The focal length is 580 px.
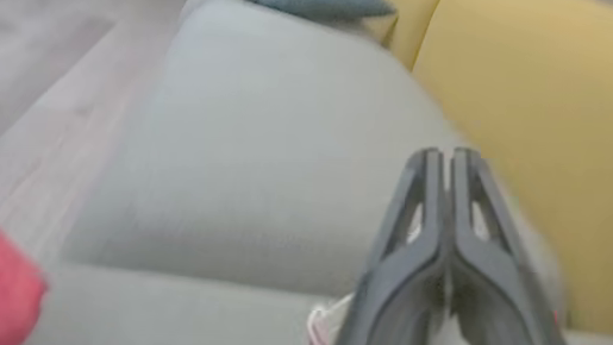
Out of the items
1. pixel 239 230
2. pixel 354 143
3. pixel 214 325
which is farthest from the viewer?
pixel 354 143

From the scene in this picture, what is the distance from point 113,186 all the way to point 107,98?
1066 mm

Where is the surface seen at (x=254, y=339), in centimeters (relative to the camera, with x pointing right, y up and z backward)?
(-3.1, -10.7, -40.3)

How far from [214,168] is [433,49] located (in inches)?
38.47

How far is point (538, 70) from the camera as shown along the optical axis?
957 mm

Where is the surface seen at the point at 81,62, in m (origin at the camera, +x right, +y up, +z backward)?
(-0.631, 0.322, -1.825)

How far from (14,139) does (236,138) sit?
0.778 metres

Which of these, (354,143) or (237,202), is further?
(354,143)

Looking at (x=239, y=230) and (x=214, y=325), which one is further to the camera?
(x=239, y=230)

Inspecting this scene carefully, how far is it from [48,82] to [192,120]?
100.8cm

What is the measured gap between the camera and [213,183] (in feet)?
2.094

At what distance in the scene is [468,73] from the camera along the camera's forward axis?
1.236 metres

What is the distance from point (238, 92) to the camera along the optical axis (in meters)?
0.872

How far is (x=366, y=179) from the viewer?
0.717 meters

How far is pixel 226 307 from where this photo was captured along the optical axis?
1.409ft

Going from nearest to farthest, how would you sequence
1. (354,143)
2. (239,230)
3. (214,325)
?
(214,325) < (239,230) < (354,143)

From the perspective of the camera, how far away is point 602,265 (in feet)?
2.298

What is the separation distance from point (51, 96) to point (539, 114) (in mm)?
1171

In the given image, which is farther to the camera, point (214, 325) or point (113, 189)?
point (113, 189)

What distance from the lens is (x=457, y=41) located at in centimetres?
135.2

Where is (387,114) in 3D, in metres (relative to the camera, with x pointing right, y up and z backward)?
(0.138, 0.098, -0.994)

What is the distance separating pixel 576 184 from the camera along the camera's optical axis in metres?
0.783

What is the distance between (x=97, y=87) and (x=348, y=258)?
1250 millimetres
